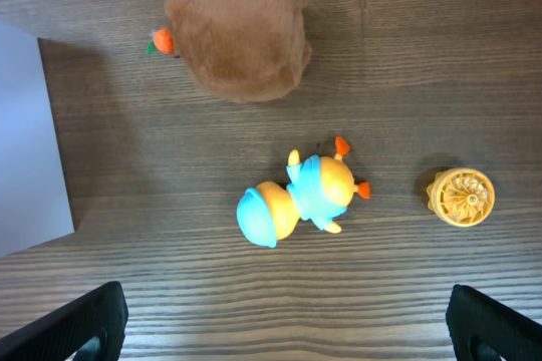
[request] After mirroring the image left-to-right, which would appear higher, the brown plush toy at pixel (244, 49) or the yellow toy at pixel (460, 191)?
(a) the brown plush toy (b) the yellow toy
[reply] a
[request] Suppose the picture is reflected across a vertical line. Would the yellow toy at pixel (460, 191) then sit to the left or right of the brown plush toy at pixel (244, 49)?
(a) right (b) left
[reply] b
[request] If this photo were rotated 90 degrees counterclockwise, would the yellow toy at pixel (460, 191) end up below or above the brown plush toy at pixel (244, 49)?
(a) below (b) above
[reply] b
